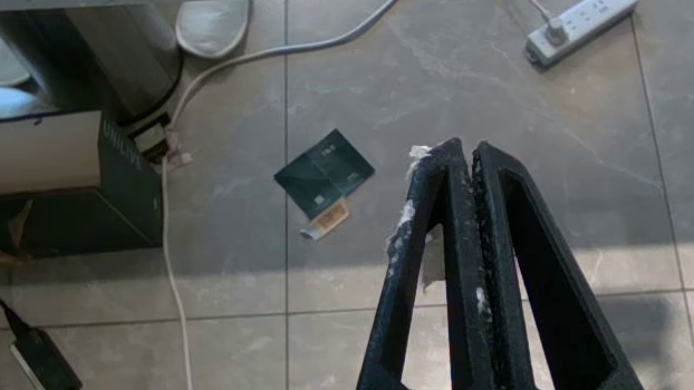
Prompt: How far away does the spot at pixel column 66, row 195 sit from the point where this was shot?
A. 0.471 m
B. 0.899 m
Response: B.

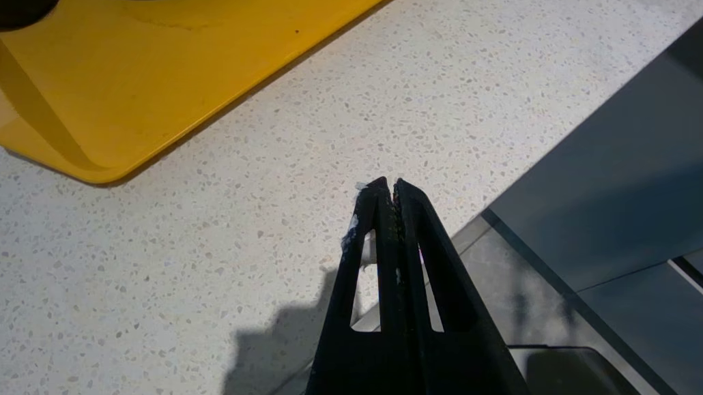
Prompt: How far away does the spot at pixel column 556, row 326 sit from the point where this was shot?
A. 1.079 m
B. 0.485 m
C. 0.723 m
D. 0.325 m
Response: A.

